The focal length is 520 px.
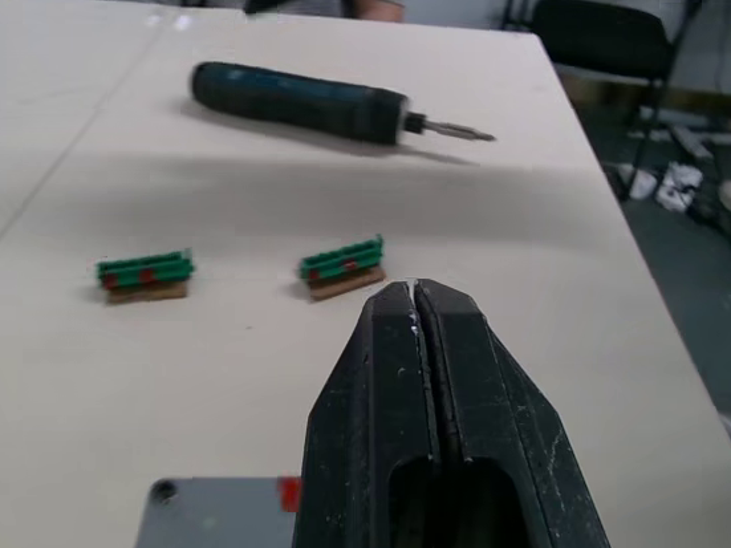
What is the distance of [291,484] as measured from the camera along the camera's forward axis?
0.502 ft

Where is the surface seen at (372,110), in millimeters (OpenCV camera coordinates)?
(5, -115, 364)

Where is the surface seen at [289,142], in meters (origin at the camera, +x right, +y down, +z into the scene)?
(-0.055, -0.096, 0.379)

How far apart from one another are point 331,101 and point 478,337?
1.080ft

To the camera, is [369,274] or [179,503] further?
[369,274]

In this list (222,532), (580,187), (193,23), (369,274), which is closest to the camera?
(222,532)

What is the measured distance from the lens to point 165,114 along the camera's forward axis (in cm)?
39.6

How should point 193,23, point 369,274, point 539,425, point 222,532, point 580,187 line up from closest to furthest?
point 539,425 < point 222,532 < point 369,274 < point 580,187 < point 193,23

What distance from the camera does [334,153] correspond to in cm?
37.2

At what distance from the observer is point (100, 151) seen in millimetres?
356

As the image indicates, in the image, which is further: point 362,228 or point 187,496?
point 362,228

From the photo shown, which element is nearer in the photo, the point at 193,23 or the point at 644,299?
the point at 644,299

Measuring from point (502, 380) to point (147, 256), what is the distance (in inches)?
9.32

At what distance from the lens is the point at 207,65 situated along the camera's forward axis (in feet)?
1.307

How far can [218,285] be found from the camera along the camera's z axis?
0.276 m

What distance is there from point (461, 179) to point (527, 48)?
26.9 centimetres

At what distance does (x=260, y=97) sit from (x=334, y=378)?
0.354 m

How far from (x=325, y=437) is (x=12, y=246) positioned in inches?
11.76

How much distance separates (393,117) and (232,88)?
0.125m

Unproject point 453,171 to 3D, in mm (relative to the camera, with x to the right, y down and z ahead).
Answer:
(61, -71, 363)

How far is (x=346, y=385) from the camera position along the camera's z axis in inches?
2.72

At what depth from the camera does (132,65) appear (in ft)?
1.484

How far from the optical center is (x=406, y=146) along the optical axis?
38.2 centimetres
